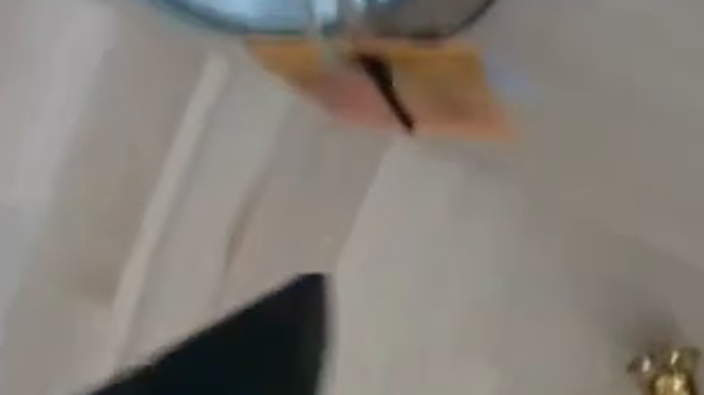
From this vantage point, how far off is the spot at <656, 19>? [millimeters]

178 mm

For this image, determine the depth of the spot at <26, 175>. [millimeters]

385 mm

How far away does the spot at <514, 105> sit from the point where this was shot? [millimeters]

190 mm

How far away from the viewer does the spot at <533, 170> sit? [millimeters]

194 mm

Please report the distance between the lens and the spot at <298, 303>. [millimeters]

95 mm

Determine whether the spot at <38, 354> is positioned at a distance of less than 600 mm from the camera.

Yes

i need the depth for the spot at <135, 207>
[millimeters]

376 mm

